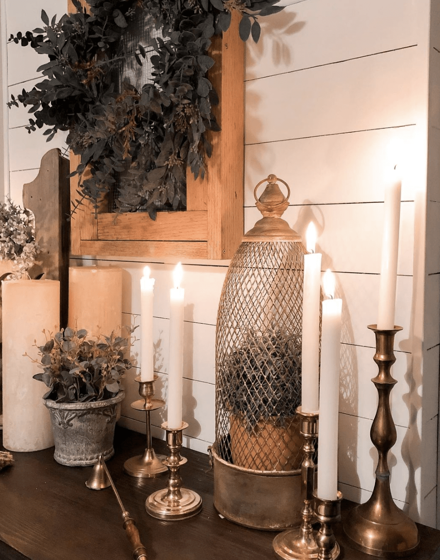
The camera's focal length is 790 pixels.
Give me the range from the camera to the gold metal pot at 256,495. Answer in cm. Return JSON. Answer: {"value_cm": 103}
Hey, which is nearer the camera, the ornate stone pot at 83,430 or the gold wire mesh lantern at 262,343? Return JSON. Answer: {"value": "gold wire mesh lantern"}
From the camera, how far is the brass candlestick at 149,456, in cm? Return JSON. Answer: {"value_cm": 123}
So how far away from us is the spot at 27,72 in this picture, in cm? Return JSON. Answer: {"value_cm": 156}
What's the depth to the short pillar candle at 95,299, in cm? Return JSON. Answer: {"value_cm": 134}
